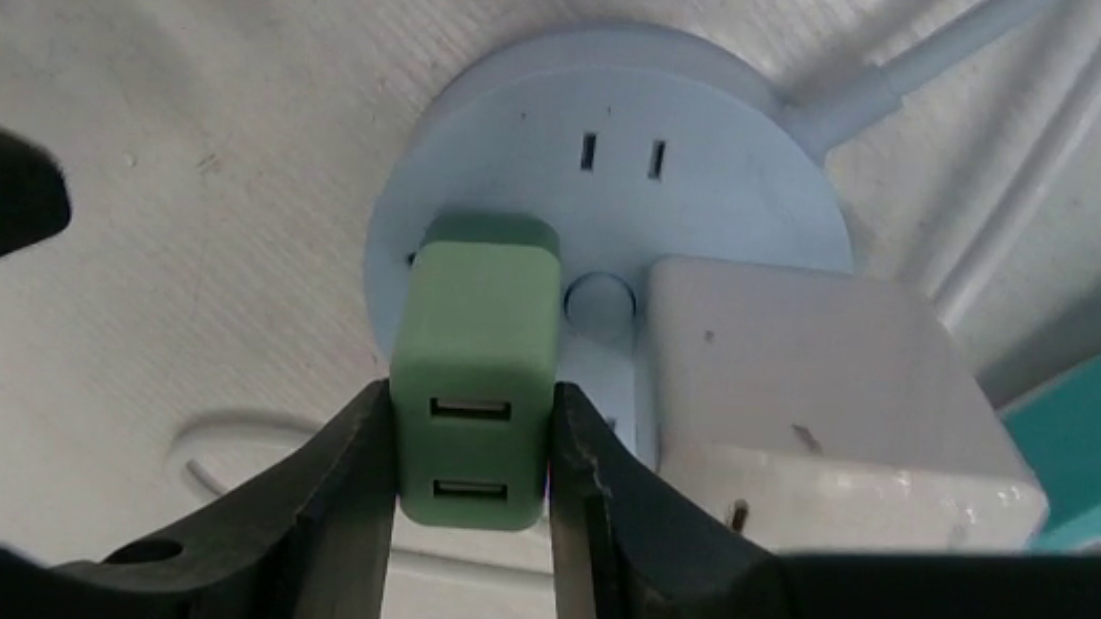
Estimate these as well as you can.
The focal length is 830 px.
Measure the green USB plug for me, longest side.
Along its longest axis, the green USB plug measures 5.8 centimetres.

Tell me the width of the green USB plug in the real world.
Edge to edge, the green USB plug spans 2.5 centimetres.

Which sits further from the lens, the round pale-blue power socket or the green USB plug?
Given the green USB plug and the round pale-blue power socket, the farther one from the lens is the round pale-blue power socket.

dist the round pale-blue power socket at (678, 131) to the green USB plug at (472, 371)?
Between the round pale-blue power socket and the green USB plug, the distance is 6.0 centimetres.

Where along the depth axis is the white adapter, counting from the camera?
The distance between the lens and the white adapter is 12.8 centimetres.

